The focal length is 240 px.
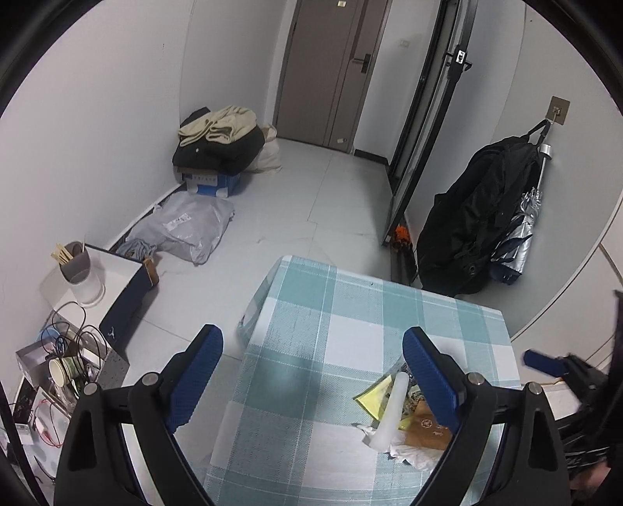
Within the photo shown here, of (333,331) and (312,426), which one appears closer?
(312,426)

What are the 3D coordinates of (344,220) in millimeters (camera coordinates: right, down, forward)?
(178, -239, 1266)

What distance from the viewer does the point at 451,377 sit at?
0.219 feet

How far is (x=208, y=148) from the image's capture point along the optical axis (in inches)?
35.06

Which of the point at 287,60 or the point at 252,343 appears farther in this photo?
the point at 287,60

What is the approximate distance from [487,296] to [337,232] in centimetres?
79.7

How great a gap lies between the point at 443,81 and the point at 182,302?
1329 millimetres

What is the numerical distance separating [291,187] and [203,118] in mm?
684

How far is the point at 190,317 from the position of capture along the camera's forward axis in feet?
2.276

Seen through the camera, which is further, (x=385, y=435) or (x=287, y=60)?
(x=287, y=60)

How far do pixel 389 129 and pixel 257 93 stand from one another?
127.8 centimetres

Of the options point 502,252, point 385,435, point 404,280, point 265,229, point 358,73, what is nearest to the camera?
point 385,435

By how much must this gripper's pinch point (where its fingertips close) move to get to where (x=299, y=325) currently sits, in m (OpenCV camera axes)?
(-0.014, 0.038, 0.153)

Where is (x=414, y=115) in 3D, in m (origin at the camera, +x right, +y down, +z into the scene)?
(0.859, -1.242, 1.567)

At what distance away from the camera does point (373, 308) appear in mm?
323

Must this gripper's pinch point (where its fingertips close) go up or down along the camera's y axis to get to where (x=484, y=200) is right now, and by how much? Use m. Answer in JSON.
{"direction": "up", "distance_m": 0.169}

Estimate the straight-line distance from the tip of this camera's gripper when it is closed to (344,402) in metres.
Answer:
0.151

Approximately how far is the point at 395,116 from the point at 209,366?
7.979 ft

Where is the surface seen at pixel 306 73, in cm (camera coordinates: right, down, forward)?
(-4.4, -182.6, 173.6)

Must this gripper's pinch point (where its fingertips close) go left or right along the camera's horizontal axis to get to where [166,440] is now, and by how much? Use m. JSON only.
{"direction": "left", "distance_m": 0.037}

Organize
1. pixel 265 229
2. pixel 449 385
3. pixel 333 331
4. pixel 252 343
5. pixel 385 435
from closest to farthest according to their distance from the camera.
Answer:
pixel 449 385 < pixel 385 435 < pixel 252 343 < pixel 333 331 < pixel 265 229

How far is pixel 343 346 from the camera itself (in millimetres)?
274

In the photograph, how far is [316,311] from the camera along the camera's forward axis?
0.303 m

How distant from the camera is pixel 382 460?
18.0 centimetres

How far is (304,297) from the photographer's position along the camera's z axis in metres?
0.315

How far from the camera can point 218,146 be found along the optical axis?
893mm

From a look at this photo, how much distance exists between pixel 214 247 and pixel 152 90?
759 millimetres
